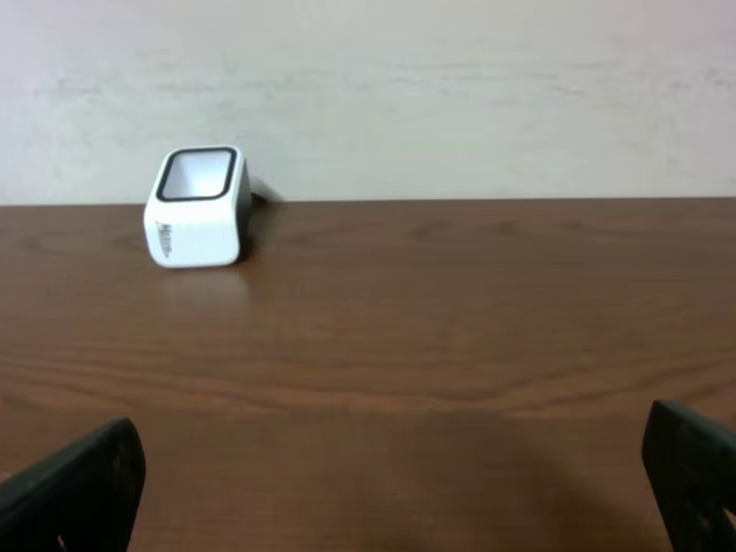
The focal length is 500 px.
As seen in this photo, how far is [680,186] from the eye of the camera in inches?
22.15

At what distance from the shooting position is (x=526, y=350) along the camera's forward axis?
0.36 meters

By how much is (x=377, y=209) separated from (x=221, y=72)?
229 millimetres

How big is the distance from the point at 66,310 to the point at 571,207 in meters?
0.52

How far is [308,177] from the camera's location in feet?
1.98

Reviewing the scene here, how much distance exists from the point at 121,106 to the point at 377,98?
0.982 ft

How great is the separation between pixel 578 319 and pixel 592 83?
0.913 feet

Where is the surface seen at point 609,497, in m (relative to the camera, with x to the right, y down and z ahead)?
(0.128, 0.117, 0.258)

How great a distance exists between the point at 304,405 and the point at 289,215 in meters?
0.30

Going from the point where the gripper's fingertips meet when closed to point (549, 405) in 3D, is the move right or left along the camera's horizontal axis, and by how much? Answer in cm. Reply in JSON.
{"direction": "right", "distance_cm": 11.4}

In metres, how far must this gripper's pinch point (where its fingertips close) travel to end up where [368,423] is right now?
0.23

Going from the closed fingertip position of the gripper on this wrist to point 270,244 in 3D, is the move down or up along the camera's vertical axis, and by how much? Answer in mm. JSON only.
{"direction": "up", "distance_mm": 68}

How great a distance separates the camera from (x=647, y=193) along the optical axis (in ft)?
1.87

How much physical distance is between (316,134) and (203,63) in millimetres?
143

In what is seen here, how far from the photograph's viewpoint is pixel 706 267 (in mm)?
439

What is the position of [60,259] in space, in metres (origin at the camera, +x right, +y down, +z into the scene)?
(-0.321, -0.017, 0.526)

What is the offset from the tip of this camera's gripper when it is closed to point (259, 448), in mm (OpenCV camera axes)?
(-67, 70, 208)

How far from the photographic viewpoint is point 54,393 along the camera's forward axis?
1.167 ft

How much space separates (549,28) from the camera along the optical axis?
492mm

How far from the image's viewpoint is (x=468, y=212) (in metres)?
0.56

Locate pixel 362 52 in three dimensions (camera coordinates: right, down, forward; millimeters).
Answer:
(-5, -235, 523)

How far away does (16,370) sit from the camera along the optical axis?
380 millimetres

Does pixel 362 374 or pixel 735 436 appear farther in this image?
pixel 362 374

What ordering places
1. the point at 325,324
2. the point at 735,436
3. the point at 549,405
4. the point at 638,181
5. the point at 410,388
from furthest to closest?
the point at 638,181 > the point at 325,324 > the point at 410,388 > the point at 549,405 > the point at 735,436

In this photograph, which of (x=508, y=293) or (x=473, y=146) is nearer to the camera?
(x=508, y=293)

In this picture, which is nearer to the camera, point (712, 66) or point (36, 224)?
point (712, 66)

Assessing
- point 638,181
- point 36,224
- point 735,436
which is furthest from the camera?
point 36,224
